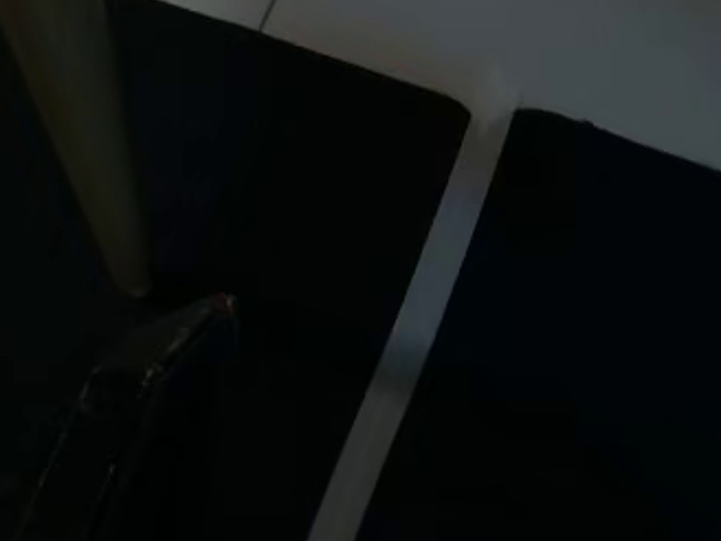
In the actual world, pixel (482, 214) is how far from pixel (396, 192)? In cm, please.
Close to 7cm.

I'd like to know which is nearer the camera: pixel (482, 214) or pixel (73, 480).
pixel (73, 480)

If you measured straight from pixel (311, 528) to pixel (73, 480) with a ruler, what would you get? In cm, please.
Roughly 57cm.

distance from camera to pixel (396, 192)? In cm, please.
The depth is 68cm.

Looking at this photo, what's the depth of pixel (427, 293)? In cm, please.
That's 65cm.

Determine whether pixel (392, 196) is located at a distance greater than 27cm from the camera. (yes/no)
Yes.

Give me the direct distance from pixel (427, 293) to pixel (231, 53). In cm, please.
It's about 25cm.

